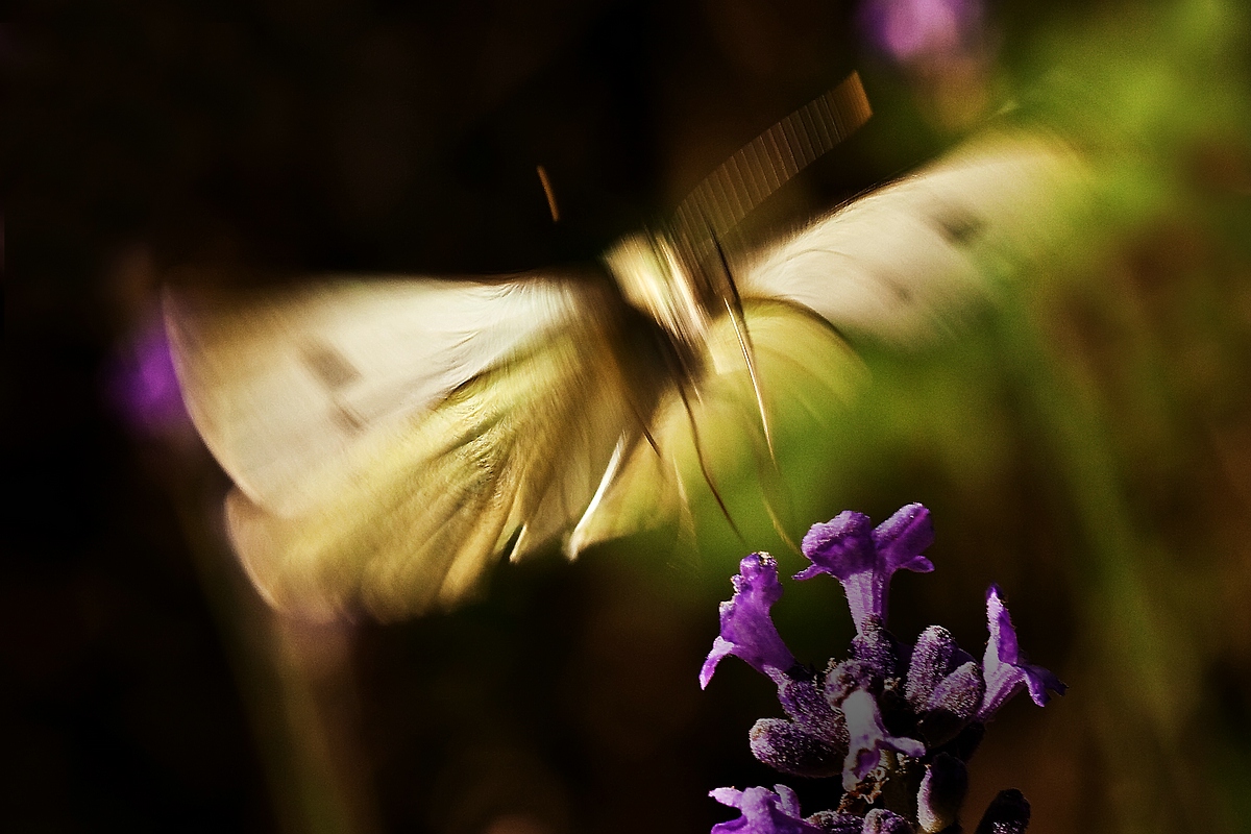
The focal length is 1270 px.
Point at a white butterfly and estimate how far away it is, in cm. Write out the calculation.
Position in the image: (561, 375)
Edges: (229, 500), (1074, 169)
Size in pixels = √((1074 − 229)² + (500 − 169)²) = 908 px
True size ≈ 5.3 cm
Distance from the camera = focal length × true size / size in pixels = 1270 × 5.3 / 908 = 7.4 cm
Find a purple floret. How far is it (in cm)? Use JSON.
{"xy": [868, 556], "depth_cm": 6.3}
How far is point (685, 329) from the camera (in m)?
0.07
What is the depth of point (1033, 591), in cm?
10.3
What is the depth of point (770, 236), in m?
0.07
